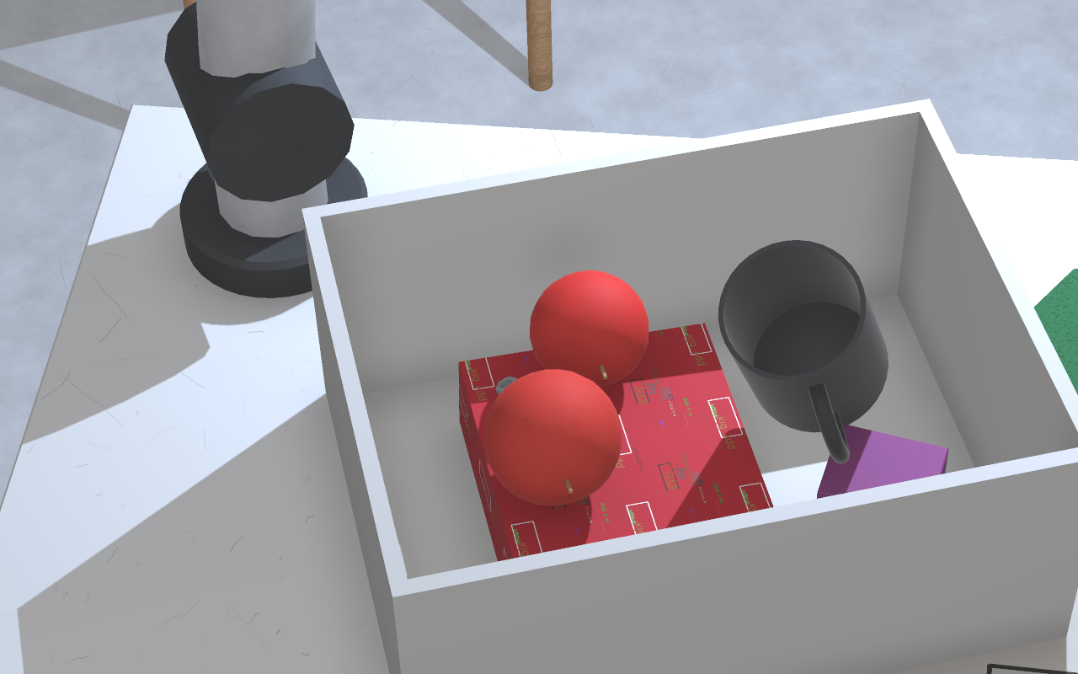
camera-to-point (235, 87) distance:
1.57 meters.
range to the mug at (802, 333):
1.51 meters.
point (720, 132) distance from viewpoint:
2.82 meters.
